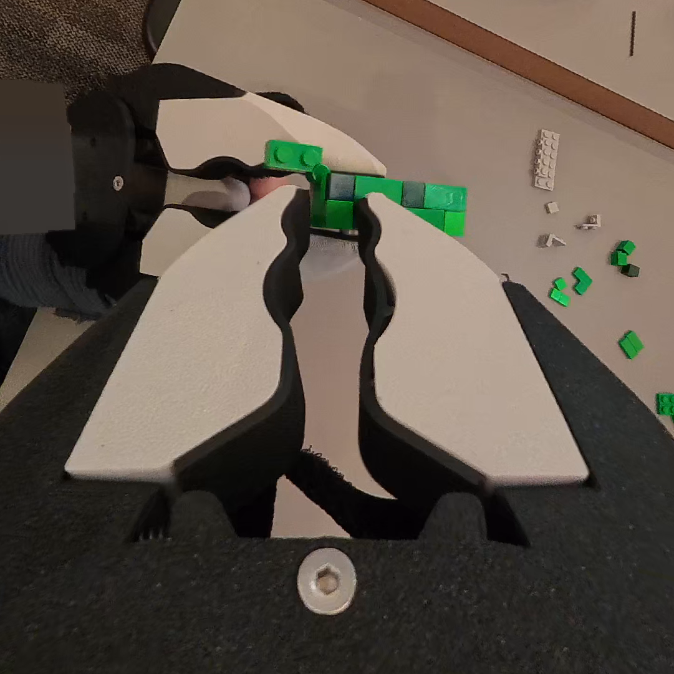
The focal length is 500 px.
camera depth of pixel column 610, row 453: 70 mm
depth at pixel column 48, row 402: 74 mm
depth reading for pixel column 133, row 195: 189 mm
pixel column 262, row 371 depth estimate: 79 mm
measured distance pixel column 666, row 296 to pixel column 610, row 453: 423 mm
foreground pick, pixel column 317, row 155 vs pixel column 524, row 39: pixel column 317, row 155
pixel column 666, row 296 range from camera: 418 mm
